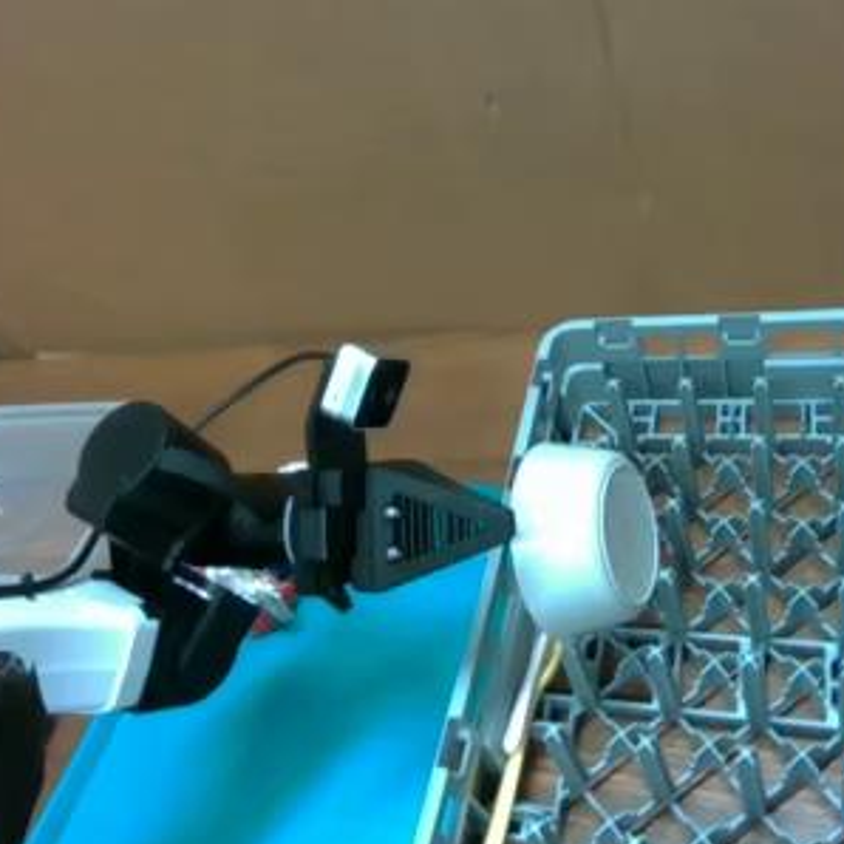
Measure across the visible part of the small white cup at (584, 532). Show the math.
True size ≈ 10.2 cm
Edges: (584, 448), (584, 630)
Apparent size = 630 - 448 = 182 px
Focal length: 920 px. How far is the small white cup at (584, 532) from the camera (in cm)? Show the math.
Depth = focal length * true size / apparent size = 920 * 10.2 / 182 = 51.6 cm
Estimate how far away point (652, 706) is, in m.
0.576
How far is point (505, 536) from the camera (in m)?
0.474
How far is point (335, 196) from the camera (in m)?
0.834
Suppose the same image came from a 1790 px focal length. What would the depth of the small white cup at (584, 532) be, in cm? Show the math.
Depth = focal length * true size / apparent size = 1790 * 10.2 / 182 = 100.3 cm
